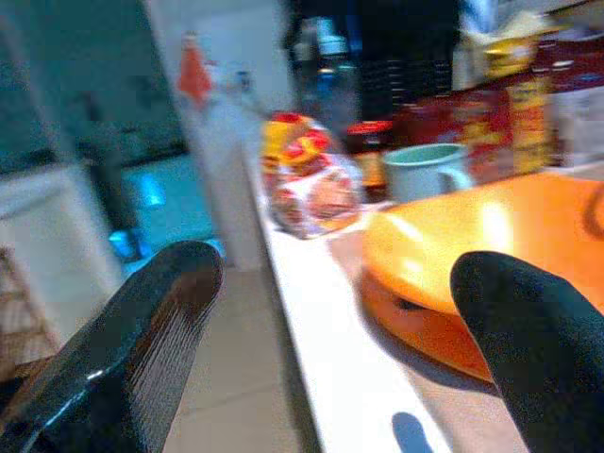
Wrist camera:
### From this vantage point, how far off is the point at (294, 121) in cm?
About 46.3 cm.

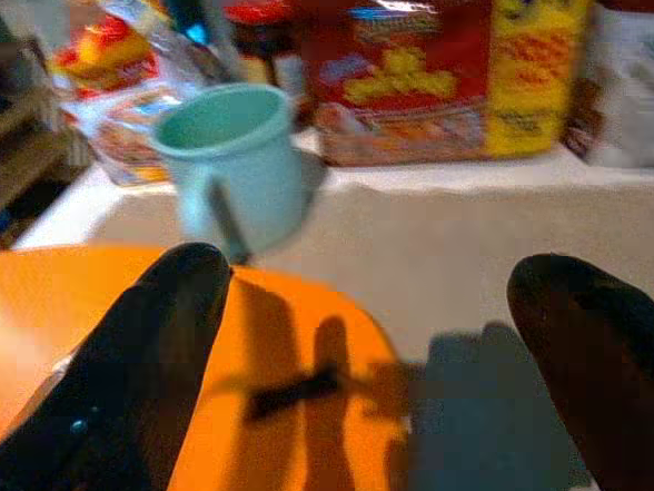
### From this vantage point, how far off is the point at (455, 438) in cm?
About 16.8 cm.

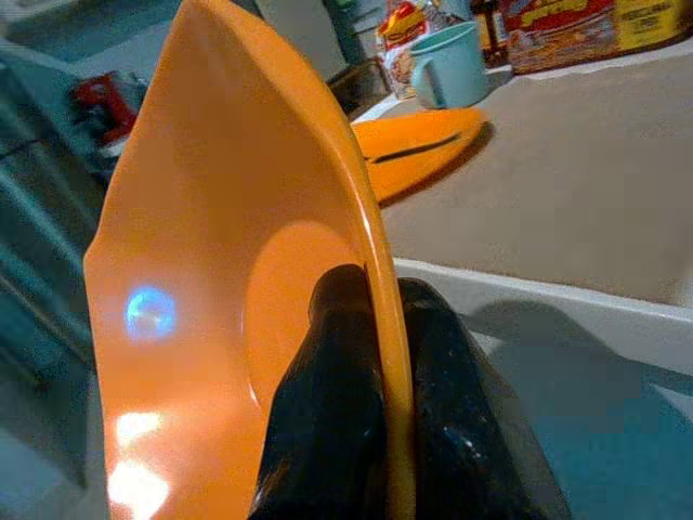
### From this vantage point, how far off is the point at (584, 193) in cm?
About 27.1 cm.

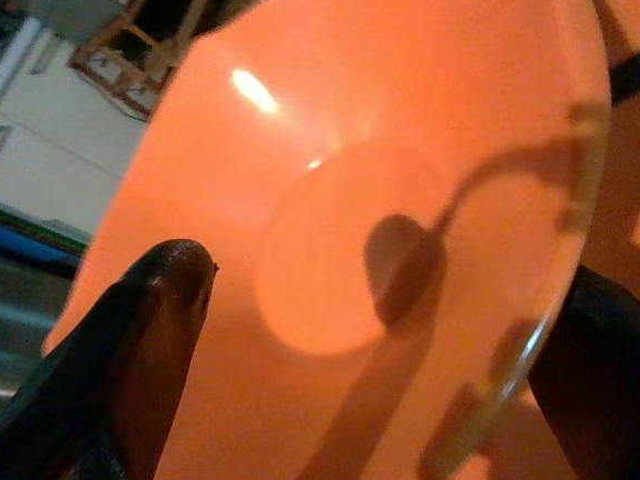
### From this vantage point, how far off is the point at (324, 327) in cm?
About 16.7 cm.

